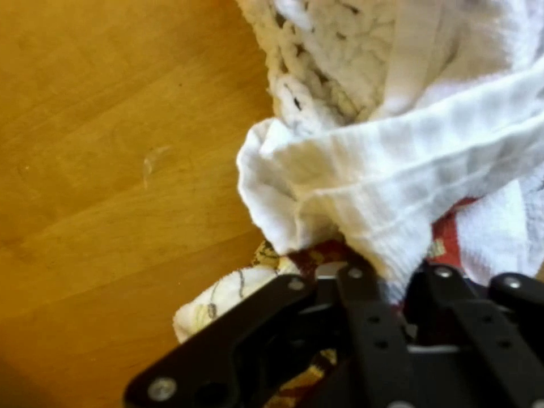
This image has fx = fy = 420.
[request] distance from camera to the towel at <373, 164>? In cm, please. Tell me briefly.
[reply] That's 11.7 cm.
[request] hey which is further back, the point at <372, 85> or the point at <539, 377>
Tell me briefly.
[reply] I think the point at <372, 85>.
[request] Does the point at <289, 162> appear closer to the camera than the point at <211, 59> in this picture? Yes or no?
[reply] yes
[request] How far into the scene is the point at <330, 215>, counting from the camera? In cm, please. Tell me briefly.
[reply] Approximately 12.8 cm.
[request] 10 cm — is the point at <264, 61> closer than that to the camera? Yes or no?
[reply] no
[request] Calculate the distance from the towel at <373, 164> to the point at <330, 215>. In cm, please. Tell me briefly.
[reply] That's roughly 2.1 cm.
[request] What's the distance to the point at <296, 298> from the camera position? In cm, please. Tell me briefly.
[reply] Close to 11.3 cm.
